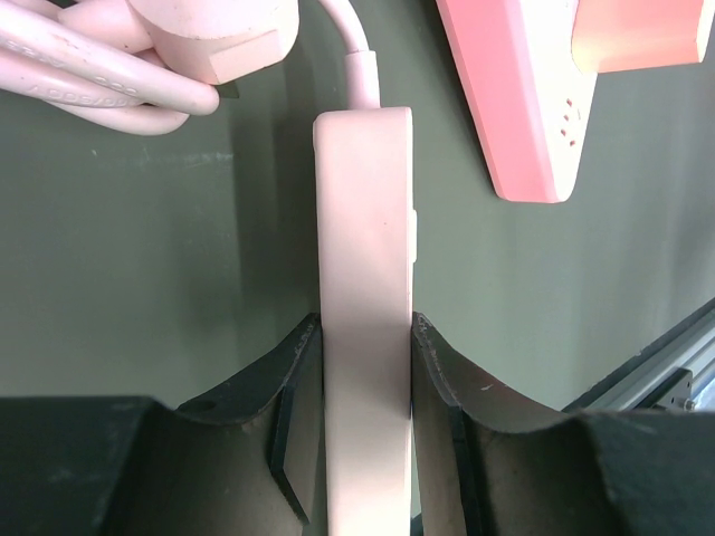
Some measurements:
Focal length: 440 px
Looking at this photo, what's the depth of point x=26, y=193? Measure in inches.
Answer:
4.2 in
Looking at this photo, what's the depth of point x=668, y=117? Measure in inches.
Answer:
12.9 in
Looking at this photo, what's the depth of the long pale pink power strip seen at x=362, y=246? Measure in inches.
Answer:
4.8 in
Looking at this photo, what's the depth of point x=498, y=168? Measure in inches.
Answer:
7.8 in
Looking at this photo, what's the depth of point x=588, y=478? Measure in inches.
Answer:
1.3 in
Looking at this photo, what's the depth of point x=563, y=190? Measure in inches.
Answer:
7.7 in
